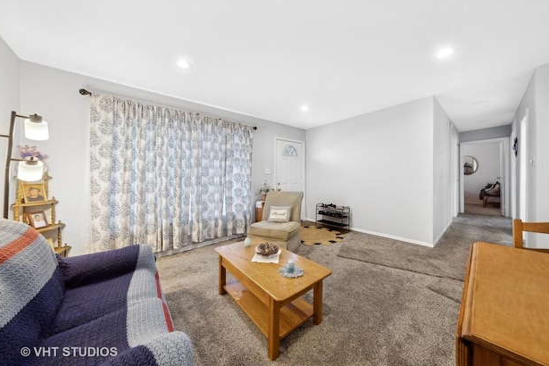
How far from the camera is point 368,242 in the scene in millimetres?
3331

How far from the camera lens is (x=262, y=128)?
13.6ft

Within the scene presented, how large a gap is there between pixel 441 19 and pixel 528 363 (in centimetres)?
218

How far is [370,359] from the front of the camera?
1.26 meters

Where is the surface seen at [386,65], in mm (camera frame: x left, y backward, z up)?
(-1260, -2177, 1323)

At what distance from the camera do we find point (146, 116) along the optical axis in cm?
276

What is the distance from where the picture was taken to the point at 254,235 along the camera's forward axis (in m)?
2.93

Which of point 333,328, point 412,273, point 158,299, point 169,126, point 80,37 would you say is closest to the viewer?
point 158,299

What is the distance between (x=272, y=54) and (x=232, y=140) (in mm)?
1840

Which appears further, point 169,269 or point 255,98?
point 255,98

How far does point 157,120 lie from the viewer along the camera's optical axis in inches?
112

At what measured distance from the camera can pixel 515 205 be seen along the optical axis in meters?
4.03

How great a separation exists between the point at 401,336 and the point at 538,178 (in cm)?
249

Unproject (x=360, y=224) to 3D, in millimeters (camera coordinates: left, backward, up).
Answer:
(-1743, -3963, -840)

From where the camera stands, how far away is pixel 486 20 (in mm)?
1550

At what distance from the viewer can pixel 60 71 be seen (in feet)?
7.51

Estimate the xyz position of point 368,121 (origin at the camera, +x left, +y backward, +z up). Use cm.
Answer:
(-184, -380, 120)

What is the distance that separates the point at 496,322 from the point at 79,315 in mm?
1744

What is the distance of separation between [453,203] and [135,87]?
7250 mm

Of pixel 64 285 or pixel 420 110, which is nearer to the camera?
pixel 64 285

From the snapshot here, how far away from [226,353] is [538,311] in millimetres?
1514

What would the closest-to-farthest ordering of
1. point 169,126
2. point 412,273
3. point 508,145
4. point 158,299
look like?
1. point 158,299
2. point 412,273
3. point 169,126
4. point 508,145

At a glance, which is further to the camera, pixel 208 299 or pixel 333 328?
pixel 208 299
